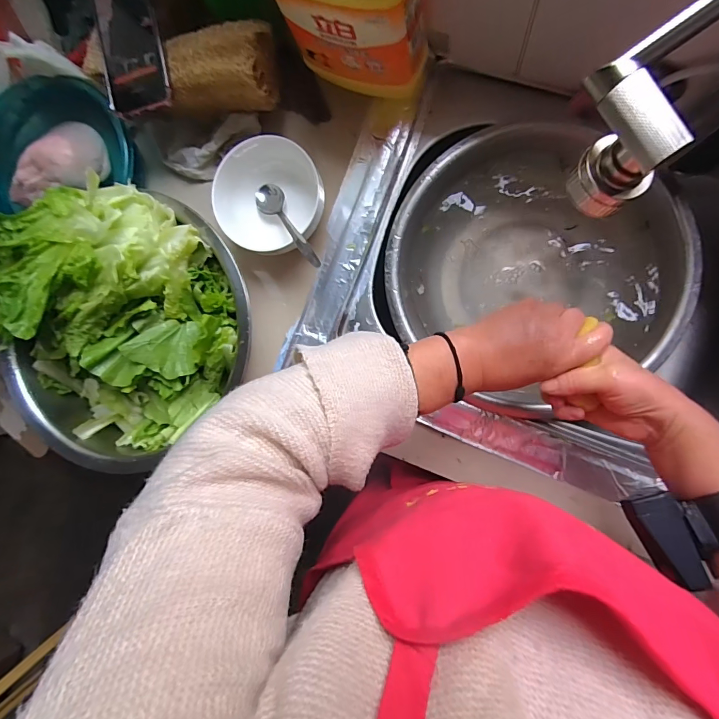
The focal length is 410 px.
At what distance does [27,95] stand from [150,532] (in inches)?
26.09

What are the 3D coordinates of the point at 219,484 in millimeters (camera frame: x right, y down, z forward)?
(-76, 68, 229)

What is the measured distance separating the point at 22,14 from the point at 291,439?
2.410 ft

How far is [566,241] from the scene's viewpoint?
511 mm

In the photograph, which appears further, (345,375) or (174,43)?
(174,43)

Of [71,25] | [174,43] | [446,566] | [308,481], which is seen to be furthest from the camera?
[71,25]

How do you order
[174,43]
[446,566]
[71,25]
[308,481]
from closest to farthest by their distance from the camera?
[446,566]
[308,481]
[174,43]
[71,25]

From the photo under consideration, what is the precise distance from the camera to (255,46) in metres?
0.44

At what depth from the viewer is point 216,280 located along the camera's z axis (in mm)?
475

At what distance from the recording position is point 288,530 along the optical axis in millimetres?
231

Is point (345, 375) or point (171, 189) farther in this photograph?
point (171, 189)

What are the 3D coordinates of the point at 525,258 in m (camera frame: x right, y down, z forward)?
(0.222, -0.135, 0.529)

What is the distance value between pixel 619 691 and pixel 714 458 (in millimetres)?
212

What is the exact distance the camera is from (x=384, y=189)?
506 millimetres

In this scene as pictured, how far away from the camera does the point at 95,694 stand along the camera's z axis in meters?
0.15

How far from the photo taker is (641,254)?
19.02 inches

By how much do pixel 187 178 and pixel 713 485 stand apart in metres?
0.65

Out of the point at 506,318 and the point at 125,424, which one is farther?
the point at 125,424

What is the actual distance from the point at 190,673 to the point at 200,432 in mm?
120

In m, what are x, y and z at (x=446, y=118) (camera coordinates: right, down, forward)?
(0.111, -0.304, 0.501)

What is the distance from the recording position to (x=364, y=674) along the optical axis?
0.17 meters

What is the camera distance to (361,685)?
6.49 inches

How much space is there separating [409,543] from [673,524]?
220 millimetres
